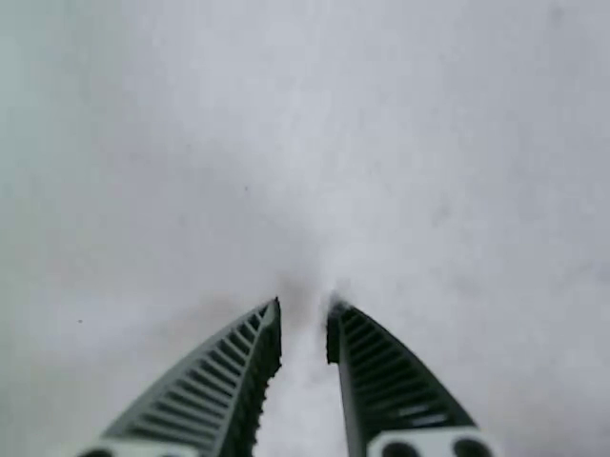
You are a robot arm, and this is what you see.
(1) Estimate depth: the spot at pixel 535,327. No need to be exact.
Solution: 140 millimeters
(2) How far does the spot at pixel 196,22 lie from the point of view of this shot? No need to be exact.
Solution: 136 millimeters
(3) Camera distance of the spot at pixel 59,354? No need to be exact.
Solution: 138 millimeters
(4) Along the viewing direction, how far away is the spot at pixel 92,360? No need to be exact.
Solution: 138 millimeters
(5) What's the depth of the spot at pixel 392,257 in this frame? No need to be exact.
Solution: 139 millimeters
(6) Depth reading at the spot at pixel 447,374? No need to be exact.
Solution: 140 millimeters
(7) Find the real distance, not the image one, between the spot at pixel 196,22 and the spot at pixel 392,257. No need to be exact.
Solution: 97 millimeters
(8) Report the depth value at the spot at pixel 354,31. No need to be exact.
Solution: 137 millimeters
